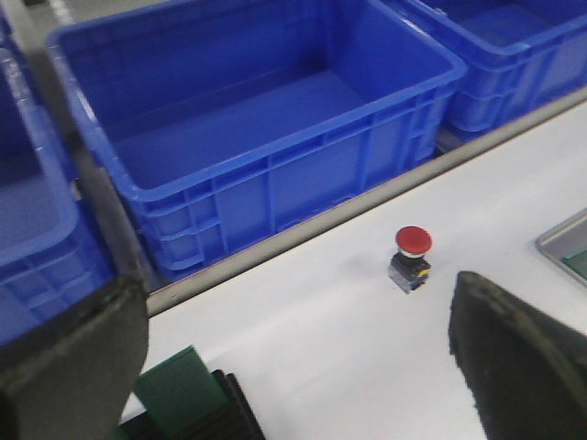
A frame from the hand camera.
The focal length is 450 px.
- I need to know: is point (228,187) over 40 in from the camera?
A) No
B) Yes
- A
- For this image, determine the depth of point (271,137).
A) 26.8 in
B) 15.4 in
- A
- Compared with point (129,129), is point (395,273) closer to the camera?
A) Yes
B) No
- A
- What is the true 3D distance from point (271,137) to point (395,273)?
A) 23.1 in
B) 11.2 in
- B
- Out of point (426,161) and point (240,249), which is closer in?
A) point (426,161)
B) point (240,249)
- B
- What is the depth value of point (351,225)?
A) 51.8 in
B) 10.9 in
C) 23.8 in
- C
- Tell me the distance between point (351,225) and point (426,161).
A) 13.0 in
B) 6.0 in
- B
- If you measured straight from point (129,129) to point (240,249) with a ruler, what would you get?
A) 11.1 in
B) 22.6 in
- A
